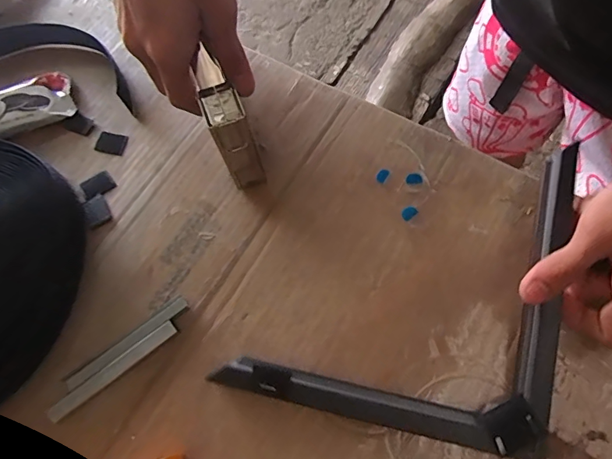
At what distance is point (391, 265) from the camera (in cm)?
30.0

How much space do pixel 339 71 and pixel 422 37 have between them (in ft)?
0.927

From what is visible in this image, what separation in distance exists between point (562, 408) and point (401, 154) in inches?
8.01

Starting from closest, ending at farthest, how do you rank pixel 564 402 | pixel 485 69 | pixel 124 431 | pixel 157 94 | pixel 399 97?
pixel 564 402 < pixel 124 431 < pixel 157 94 < pixel 485 69 < pixel 399 97

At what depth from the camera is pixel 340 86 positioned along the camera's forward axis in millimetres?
1342

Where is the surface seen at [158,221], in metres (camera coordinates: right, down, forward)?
(-0.109, -0.006, 0.330)

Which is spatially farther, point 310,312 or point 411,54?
point 411,54

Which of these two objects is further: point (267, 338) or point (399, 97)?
point (399, 97)

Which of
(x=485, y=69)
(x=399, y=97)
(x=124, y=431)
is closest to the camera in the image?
(x=124, y=431)

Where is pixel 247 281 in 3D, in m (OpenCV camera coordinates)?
(-0.041, 0.037, 0.310)

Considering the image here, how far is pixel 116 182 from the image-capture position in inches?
13.62

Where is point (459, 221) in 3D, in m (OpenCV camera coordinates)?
(0.112, -0.006, 0.307)

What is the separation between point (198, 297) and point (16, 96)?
0.763 feet

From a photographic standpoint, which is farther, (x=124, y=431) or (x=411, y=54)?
(x=411, y=54)

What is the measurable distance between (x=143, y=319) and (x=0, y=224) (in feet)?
0.412

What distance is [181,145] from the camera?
35.2cm

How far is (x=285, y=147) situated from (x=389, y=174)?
0.282ft

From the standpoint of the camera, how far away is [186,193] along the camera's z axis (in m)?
0.337

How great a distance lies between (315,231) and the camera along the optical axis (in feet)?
1.050

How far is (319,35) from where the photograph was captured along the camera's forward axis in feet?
4.772

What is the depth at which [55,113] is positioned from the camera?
367 millimetres

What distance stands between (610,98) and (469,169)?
0.184 m

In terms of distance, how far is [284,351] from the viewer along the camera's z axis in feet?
0.946
